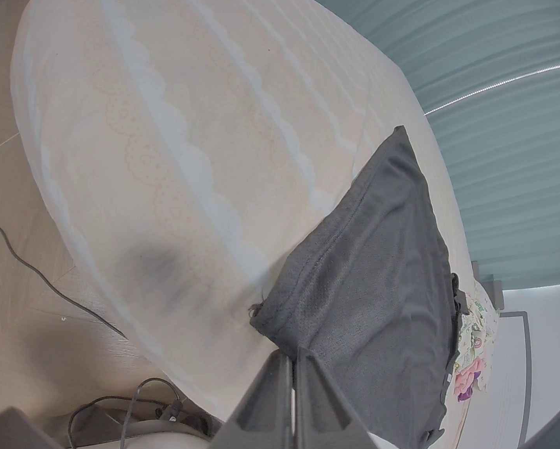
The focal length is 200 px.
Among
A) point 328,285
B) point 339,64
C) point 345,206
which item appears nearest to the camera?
point 328,285

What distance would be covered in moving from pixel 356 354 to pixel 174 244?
0.152 m

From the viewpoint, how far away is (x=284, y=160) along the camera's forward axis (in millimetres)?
139

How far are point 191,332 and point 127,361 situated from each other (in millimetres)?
450

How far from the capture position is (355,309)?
0.146m

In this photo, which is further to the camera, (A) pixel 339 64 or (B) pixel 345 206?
(A) pixel 339 64

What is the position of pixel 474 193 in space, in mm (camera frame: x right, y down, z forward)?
(1466, -280, 1165)

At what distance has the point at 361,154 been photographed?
0.216 m

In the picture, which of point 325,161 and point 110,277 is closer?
point 110,277

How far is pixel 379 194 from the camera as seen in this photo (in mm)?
208

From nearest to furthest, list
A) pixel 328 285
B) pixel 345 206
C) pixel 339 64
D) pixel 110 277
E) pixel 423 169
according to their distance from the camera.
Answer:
pixel 110 277
pixel 328 285
pixel 345 206
pixel 339 64
pixel 423 169

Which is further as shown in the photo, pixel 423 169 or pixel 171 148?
pixel 423 169

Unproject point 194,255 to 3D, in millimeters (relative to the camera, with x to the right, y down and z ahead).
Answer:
(-40, 14, 92)

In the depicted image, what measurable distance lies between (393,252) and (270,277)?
160mm

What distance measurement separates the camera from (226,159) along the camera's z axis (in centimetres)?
11.1

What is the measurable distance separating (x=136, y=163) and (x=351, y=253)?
14.8cm

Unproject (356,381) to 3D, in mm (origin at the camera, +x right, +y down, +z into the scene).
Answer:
(63, 129, 133)

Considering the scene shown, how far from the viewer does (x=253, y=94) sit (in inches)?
5.33

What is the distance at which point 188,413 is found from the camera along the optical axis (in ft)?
1.093

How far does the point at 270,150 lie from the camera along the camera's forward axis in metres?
0.133

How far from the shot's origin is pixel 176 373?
0.090 metres

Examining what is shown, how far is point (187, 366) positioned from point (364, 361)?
138mm

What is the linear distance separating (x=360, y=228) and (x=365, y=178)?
64mm
